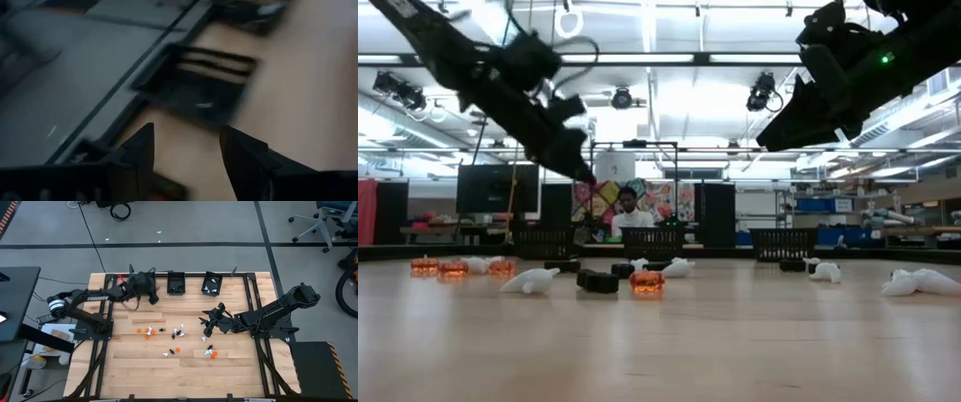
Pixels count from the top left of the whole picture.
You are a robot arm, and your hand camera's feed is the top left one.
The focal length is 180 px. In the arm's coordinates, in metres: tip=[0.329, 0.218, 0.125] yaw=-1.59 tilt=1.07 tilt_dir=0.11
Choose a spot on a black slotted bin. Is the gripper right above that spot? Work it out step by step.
Black slotted bin: at (207, 84)
Spot straight below the gripper: (215, 189)
Offset right in the picture ≈ 0.007 m, after correcting for the viewing angle (in raw pixels, the point is left of the landing spot)
Offset up in the picture ≈ 0.155 m
Picture right, in the arm's axes = (cos(yaw), sin(yaw)) = (cos(-1.59), sin(-1.59)) = (-0.019, -1.000)
Picture up, in the arm's axes = (-sin(yaw), cos(yaw)) = (1.000, -0.019)
Move = offset right * picture right + offset up * picture up = 0.007 * (-0.019, -1.000) + 0.155 * (1.000, -0.019) = (0.155, -0.010) m
Goal = tip + move = (0.329, 0.218) + (0.155, -0.010) = (0.484, 0.208) m
Distance to move = sqrt(0.155^2 + (-0.010)^2) = 0.155 m
Lined up (within 0.02 m)? 0.155 >= 0.02, so no
